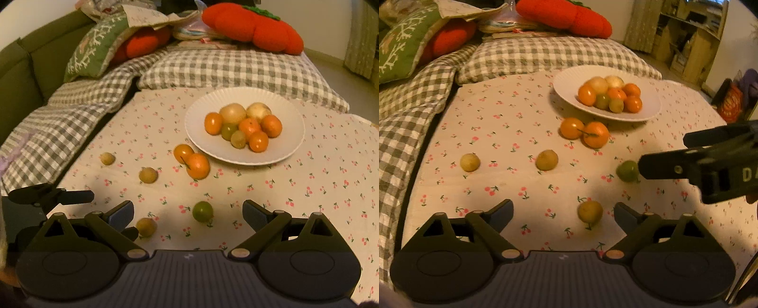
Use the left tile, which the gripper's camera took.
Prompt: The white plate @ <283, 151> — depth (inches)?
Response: 9in from the camera.

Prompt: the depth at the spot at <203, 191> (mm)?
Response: Looks like 255mm.

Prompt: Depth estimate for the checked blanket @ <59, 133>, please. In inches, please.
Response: About 14in.

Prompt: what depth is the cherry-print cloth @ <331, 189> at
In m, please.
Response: It's about 0.21m away.

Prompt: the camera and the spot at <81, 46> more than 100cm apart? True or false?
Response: false

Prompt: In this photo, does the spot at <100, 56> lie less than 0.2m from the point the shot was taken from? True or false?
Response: false

